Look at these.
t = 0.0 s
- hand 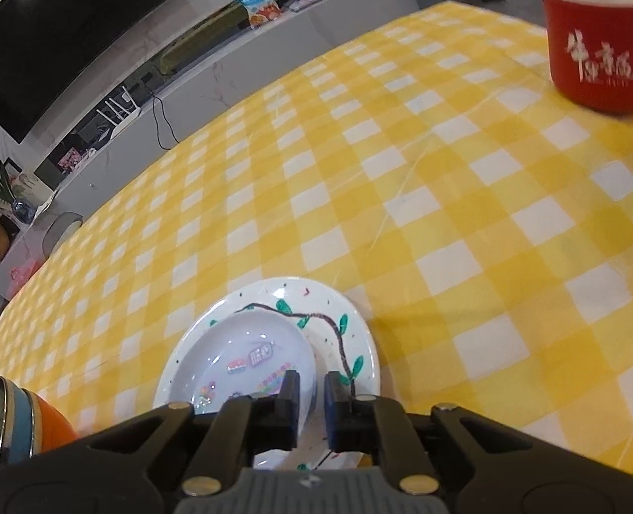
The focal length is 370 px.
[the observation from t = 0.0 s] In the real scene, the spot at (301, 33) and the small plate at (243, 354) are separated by 1603 mm, point to point.
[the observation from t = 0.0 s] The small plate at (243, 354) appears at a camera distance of 187 mm.
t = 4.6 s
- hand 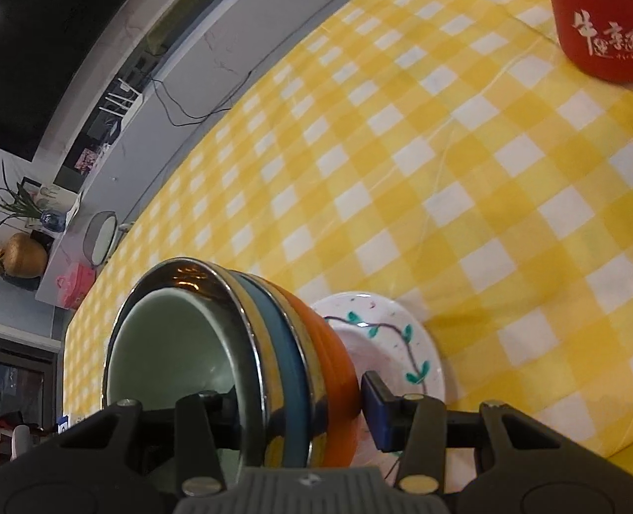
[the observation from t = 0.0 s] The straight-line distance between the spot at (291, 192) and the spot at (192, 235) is 115 mm.
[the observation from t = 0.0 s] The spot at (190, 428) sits 82 mm from the camera.
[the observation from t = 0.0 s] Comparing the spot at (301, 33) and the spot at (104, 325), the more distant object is the spot at (301, 33).
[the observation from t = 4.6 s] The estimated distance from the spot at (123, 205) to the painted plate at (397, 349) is 2009 mm.
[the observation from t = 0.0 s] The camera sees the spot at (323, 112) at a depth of 392 mm.
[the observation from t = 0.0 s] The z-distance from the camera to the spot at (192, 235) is 359 mm.
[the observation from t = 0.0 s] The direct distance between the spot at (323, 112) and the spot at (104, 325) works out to 333 mm.
